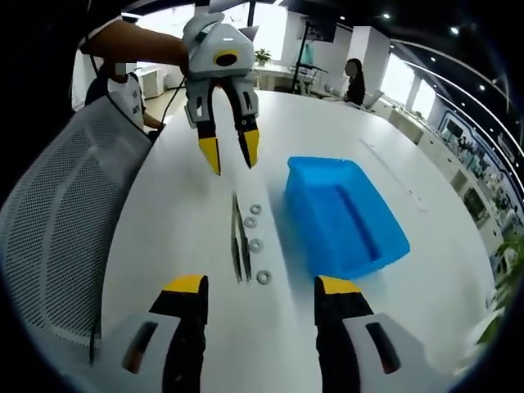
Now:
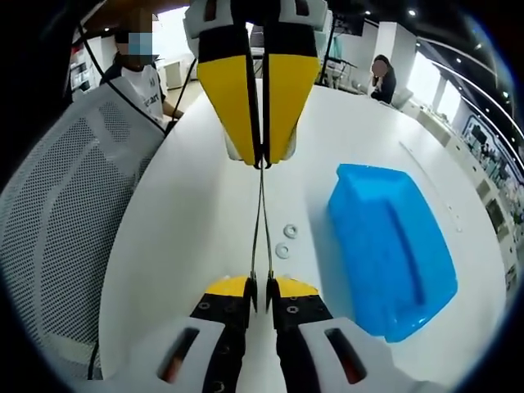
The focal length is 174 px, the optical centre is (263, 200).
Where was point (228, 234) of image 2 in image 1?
[208, 214]
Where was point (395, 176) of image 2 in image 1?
[343, 164]
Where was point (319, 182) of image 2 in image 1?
[279, 174]
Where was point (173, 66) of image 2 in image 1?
[150, 76]
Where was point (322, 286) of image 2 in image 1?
[283, 248]
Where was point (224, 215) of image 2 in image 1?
[205, 201]
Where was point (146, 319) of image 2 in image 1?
[146, 284]
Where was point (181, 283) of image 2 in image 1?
[174, 251]
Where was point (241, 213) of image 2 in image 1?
[217, 199]
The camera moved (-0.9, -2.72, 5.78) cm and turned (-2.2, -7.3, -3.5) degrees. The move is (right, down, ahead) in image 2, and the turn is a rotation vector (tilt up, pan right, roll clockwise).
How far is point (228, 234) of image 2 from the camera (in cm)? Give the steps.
Match in image 1: (208, 214)
Lens distortion: small
Corrected for the turn = (208, 214) rotated by (2.2, 7.3, 3.5) degrees = (231, 204)
Parallax in y = 204 - 234 = -30 px
Pixels from centre = 204 - 200 = 4 px
Depth = (focal length × move down - pixels from centre × move ahead) / parallax = (174 × (-2.72) - 4 × 5.78) / (-30) = (-473.28 - 23.12) / (-30) = -496.4 / (-30) = 16.5 cm
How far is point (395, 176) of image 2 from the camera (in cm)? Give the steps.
Match in image 1: (343, 164)
Lens distortion: too large to triangulate
Depth by eye ≈ 17.1 cm
